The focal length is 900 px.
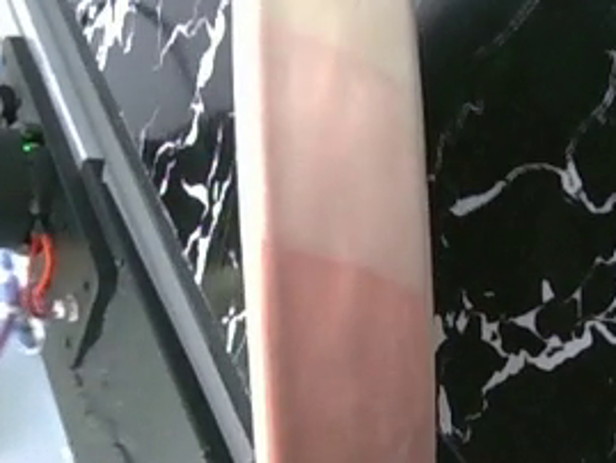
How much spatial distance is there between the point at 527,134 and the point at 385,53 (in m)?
0.132

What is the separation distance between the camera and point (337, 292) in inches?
3.03

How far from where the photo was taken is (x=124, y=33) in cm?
41.2

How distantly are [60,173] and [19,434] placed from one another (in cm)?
18.7

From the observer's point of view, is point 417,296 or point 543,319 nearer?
point 417,296

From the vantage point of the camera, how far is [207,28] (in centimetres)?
34.4

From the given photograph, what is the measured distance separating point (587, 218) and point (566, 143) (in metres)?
0.018

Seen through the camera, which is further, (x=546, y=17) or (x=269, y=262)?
(x=546, y=17)

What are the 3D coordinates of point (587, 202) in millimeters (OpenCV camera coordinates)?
(60, -6, 191)

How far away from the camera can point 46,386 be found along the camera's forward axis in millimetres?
502

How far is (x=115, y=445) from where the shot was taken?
1.341ft

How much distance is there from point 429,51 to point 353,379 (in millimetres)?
173

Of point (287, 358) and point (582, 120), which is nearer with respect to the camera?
point (287, 358)

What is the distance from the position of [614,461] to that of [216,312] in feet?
0.607

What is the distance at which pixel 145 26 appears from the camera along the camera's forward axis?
392 millimetres

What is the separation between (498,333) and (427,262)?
0.137m

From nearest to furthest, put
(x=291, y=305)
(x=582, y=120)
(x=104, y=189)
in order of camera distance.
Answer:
(x=291, y=305) < (x=582, y=120) < (x=104, y=189)

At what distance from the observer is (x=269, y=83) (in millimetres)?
79

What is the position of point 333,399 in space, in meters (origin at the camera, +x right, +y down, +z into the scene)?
(0.002, 0.015, 0.077)

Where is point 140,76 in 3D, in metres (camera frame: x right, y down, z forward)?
(-0.071, -0.066, 0.397)

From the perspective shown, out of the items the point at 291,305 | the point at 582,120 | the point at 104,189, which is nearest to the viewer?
the point at 291,305

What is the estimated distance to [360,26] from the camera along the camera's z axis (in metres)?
0.081

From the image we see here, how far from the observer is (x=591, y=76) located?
0.191m
